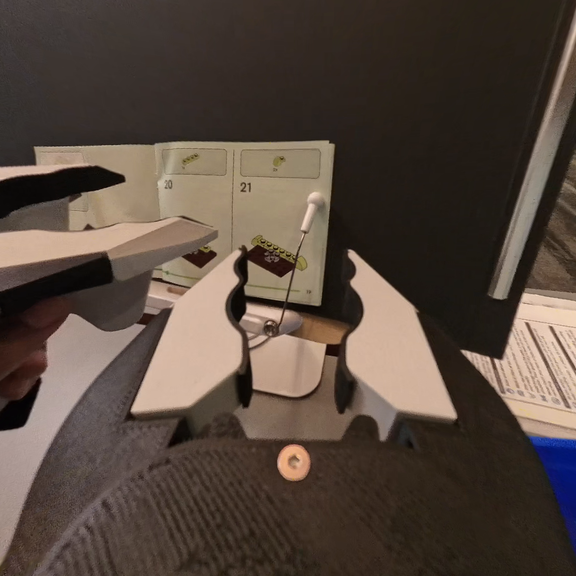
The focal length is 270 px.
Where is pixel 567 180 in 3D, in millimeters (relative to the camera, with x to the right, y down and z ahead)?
(2493, -969, 2297)

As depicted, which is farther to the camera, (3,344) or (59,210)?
(59,210)

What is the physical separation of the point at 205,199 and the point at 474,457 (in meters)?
0.195

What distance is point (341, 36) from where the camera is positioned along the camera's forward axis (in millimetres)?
140

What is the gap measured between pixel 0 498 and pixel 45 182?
0.280m

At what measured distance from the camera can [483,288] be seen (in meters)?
0.151

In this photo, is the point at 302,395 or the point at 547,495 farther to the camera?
the point at 302,395

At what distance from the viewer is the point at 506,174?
0.132 m

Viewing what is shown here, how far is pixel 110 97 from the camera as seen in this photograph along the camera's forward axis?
0.200m

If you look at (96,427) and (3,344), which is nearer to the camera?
(96,427)

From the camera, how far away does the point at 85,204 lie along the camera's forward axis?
236 millimetres

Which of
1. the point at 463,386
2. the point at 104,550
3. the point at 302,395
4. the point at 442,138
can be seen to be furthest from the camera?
the point at 302,395

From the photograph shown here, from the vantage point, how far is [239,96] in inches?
6.63

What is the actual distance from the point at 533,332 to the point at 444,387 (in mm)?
388

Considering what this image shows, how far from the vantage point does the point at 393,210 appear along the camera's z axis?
0.515 ft

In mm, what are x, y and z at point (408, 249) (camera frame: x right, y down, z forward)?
(73, -24, 160)

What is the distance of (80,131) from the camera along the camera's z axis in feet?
0.715

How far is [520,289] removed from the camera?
0.474 feet

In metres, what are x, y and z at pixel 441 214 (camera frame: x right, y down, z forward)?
(0.087, -0.043, 0.149)

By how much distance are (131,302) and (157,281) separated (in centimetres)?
9.5

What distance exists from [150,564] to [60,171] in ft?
0.627

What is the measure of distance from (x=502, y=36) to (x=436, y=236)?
0.314 feet

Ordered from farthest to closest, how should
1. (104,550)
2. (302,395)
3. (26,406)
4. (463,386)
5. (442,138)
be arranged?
(302,395)
(26,406)
(442,138)
(463,386)
(104,550)
